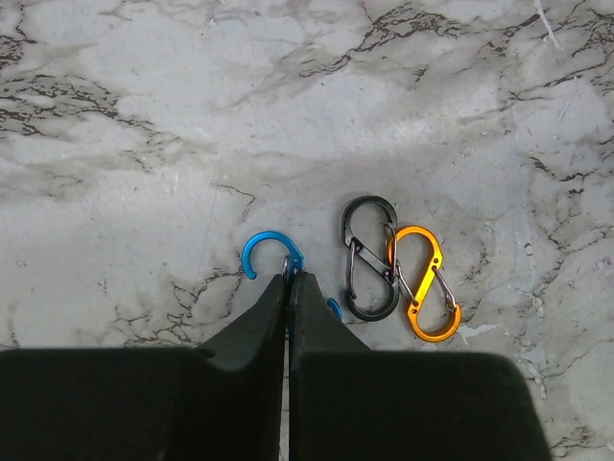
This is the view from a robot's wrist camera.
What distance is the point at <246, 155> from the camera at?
0.148 m
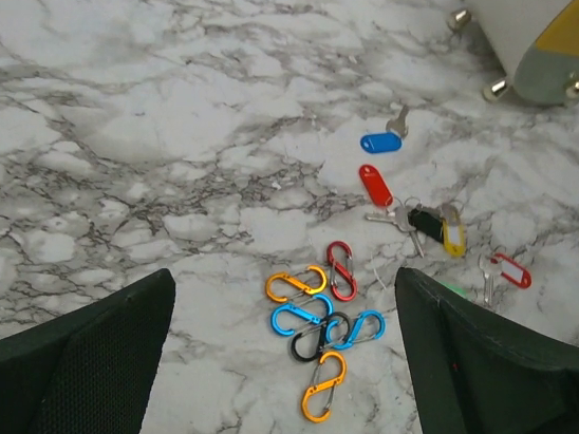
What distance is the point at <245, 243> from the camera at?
0.327 m
